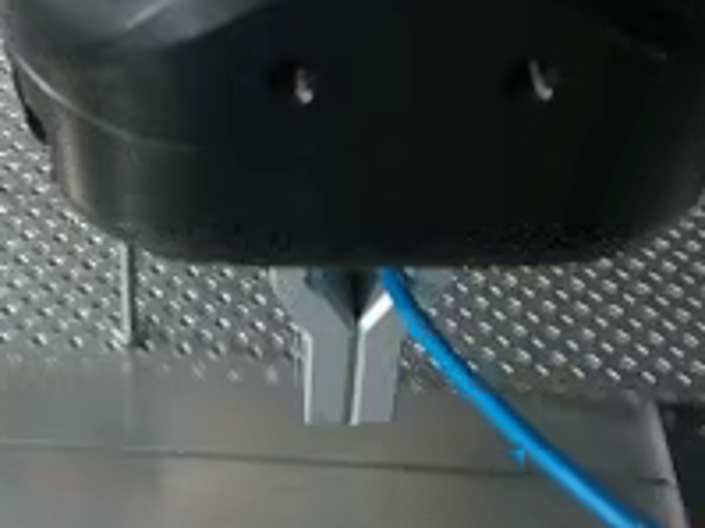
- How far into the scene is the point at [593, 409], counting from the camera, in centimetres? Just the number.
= 59.7
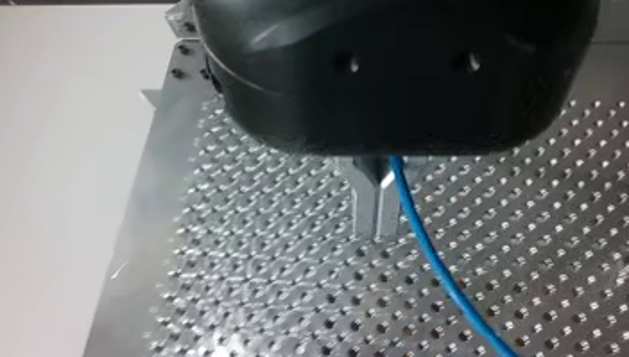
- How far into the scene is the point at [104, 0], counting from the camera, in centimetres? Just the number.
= 67.5
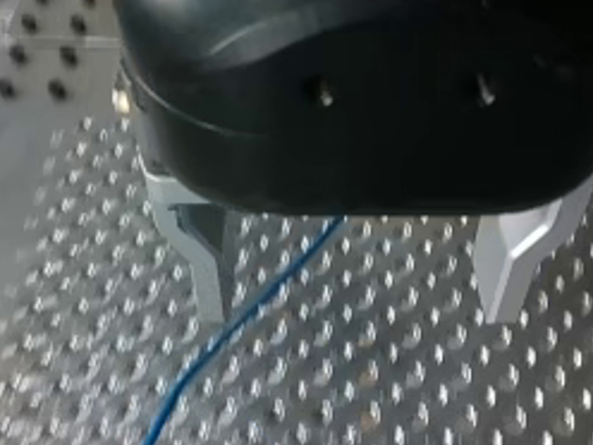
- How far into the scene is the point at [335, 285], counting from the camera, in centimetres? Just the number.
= 34.0
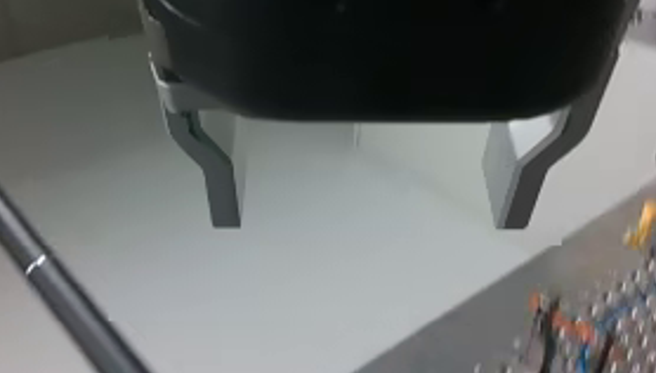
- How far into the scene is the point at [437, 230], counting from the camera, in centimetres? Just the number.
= 171.9
